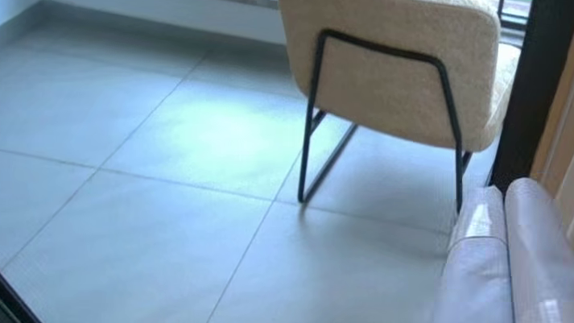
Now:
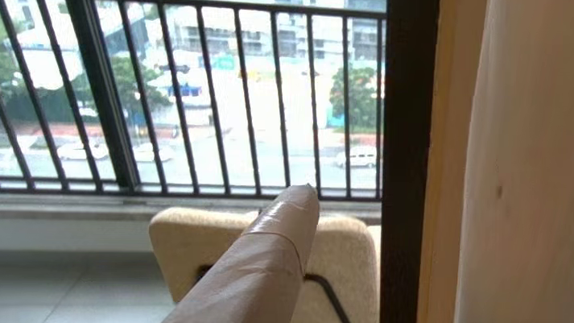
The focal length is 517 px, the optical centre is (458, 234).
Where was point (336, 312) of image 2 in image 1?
[446, 105]
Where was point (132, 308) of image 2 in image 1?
[249, 91]
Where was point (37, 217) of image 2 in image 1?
out of view
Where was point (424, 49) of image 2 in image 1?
out of view
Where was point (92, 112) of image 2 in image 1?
out of view
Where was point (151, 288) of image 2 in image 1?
[267, 77]
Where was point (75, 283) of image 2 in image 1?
[200, 60]
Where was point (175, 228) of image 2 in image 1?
out of view
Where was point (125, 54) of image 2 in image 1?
out of view
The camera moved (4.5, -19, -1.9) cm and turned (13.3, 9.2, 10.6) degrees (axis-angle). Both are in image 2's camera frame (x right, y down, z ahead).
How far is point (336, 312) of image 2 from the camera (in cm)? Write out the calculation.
Same point in image 1: (446, 105)
Lens distortion: small
Corrected for the turn = (446, 105) rotated by (-13.3, -9.2, -10.6) degrees = (351, 238)
Disparity in y = 238 - 312 = -74 px
Pixels from centre = 238 - 234 = 4 px
Depth = (focal length * move down - pixels from centre * move ahead) / disparity = (517 * (-19) - 4 * (-1.9)) / (-74) = (-9823 - (-7.6)) / (-74) = -9815.4 / (-74) = 132.6 cm
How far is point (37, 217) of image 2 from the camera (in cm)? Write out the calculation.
Same point in image 1: out of view, so can't triangulate
Estimated depth ≈ 196.6 cm
